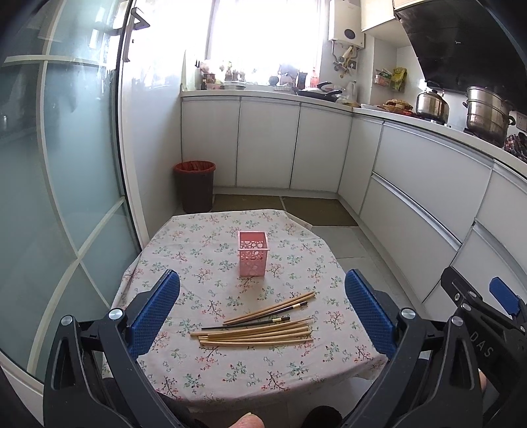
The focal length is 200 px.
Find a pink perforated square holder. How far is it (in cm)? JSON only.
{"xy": [253, 253], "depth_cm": 49.1}
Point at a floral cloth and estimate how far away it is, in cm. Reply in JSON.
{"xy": [198, 250], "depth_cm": 60.3}
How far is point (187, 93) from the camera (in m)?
1.090
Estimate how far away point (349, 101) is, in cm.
143.7
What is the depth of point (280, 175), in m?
1.481
